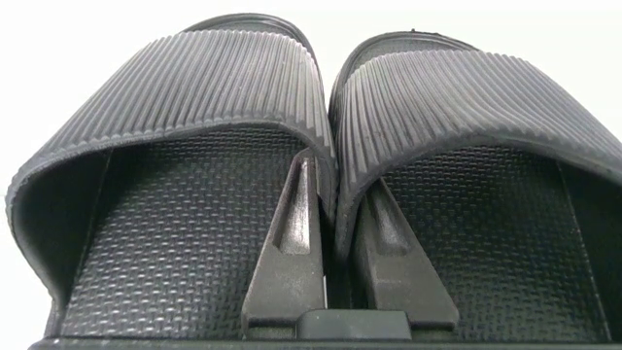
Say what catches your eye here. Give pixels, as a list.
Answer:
- black slippers [224,107]

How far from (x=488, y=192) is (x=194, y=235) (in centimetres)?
14.7

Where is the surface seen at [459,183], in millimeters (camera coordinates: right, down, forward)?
(78, 5, 163)

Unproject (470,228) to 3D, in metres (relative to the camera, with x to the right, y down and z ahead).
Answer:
(0.080, 0.028, 0.155)

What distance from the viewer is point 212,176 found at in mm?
160

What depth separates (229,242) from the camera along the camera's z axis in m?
0.145

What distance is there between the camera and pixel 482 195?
16.1 cm

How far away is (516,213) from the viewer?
0.158 metres

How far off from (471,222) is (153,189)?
0.158 metres

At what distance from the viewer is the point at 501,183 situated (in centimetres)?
16.3

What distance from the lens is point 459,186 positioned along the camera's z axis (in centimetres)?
16.3

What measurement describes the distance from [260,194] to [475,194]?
109 millimetres

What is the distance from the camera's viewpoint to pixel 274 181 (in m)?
0.157

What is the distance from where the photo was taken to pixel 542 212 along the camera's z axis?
15.8cm
